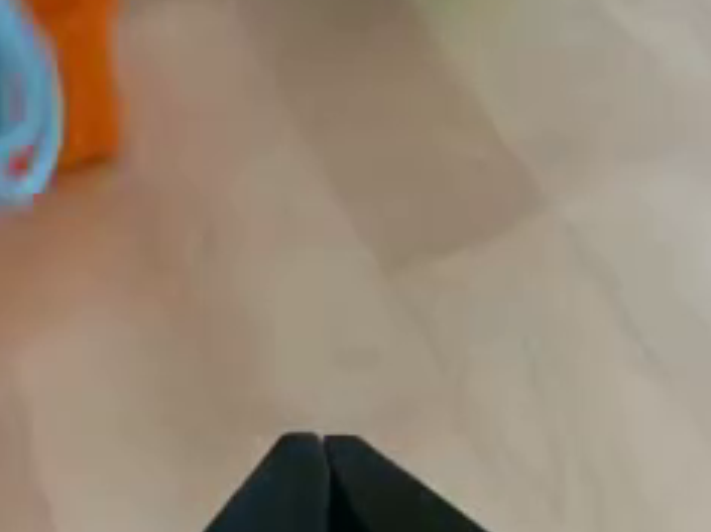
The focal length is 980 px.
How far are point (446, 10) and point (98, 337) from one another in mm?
143

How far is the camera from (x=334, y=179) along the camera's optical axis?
26.7cm

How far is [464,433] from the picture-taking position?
0.725ft

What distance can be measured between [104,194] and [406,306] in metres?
0.093

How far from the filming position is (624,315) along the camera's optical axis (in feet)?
0.773

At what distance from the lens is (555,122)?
0.272 metres

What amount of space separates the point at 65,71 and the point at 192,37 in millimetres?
69

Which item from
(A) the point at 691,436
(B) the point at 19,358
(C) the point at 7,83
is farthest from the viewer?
(B) the point at 19,358

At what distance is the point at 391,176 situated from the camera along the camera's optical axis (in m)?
0.266

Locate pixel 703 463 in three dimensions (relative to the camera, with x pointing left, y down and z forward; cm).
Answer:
(-7.2, 4.2, 21.3)

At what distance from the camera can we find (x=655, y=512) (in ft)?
0.680

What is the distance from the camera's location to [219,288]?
9.82 inches

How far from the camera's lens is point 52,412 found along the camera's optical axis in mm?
232

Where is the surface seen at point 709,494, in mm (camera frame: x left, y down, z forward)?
(-72, 47, 209)

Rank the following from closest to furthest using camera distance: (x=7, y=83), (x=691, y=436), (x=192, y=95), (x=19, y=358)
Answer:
(x=7, y=83)
(x=691, y=436)
(x=19, y=358)
(x=192, y=95)

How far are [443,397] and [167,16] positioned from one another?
16.1cm

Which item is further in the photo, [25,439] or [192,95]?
[192,95]

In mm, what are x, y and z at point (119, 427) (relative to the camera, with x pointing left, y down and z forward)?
(57, 39, 229)

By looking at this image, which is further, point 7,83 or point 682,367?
point 682,367

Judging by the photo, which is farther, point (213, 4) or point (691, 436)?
point (213, 4)

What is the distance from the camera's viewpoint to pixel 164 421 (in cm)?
22.9

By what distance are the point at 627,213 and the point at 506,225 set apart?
0.029 m

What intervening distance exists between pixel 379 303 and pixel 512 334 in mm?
32
